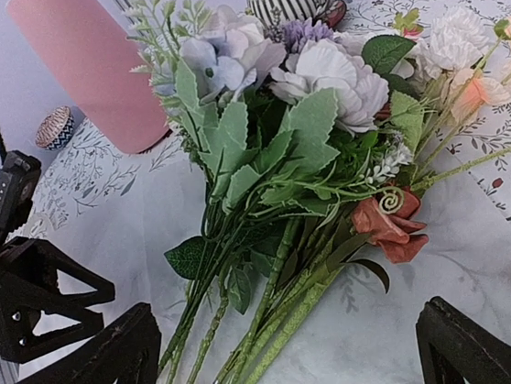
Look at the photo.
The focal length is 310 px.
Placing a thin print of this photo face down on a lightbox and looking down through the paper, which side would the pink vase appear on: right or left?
right

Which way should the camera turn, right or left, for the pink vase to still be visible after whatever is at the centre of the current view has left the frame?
left

